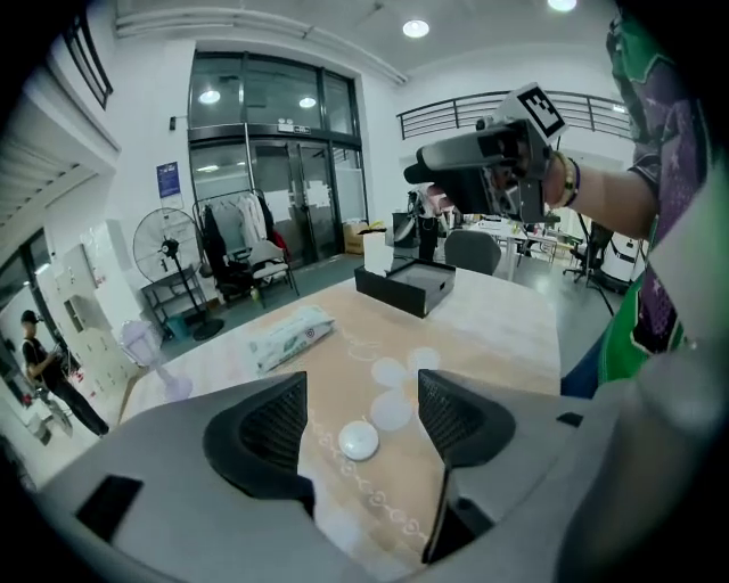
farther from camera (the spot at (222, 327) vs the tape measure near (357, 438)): The spot at (222, 327).
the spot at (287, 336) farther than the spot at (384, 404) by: 8.6 centimeters.
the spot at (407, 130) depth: 377.0 centimeters.
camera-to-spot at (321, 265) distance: 350.0 centimeters.
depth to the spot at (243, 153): 204.2 centimeters.
